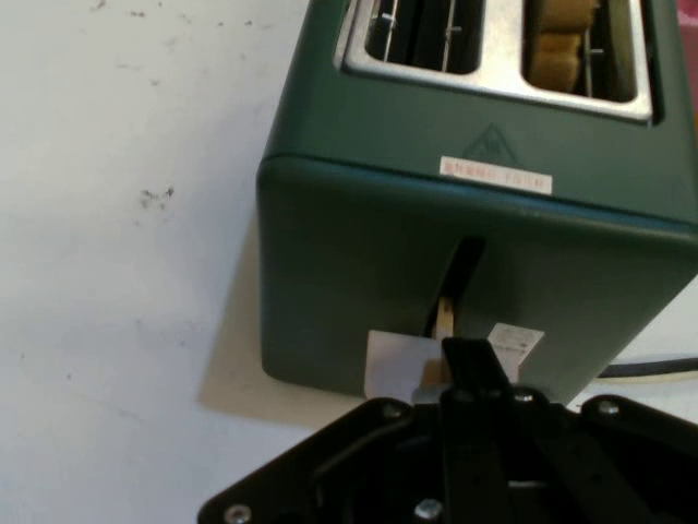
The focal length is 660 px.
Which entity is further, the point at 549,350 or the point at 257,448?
the point at 257,448

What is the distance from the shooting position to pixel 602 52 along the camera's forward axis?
23.3 cm

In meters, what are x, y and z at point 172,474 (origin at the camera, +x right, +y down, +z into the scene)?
(-0.079, 0.095, 0.296)

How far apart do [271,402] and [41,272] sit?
137 millimetres

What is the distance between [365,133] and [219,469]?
0.184m

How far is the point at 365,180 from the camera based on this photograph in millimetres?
179

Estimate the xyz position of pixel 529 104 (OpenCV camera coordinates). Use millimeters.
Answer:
(52, -46, 194)

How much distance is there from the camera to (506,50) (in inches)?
8.06

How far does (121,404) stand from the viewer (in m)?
0.310

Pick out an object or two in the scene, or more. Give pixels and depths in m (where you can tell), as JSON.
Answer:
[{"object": "toaster", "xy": [360, 273], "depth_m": 0.211}, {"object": "pale lever stub", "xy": [445, 318], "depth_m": 0.217}, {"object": "toast", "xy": [567, 44], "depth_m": 0.213}, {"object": "white sticker", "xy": [394, 365]}]

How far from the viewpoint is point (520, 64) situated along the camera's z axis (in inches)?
8.01

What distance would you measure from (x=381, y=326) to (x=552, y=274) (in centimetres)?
7.1

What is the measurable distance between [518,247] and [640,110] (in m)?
0.058

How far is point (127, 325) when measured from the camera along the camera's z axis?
329mm

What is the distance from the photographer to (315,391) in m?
0.320

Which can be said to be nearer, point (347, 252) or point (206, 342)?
point (347, 252)

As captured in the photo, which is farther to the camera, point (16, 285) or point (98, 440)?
point (16, 285)

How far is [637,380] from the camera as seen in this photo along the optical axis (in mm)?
337
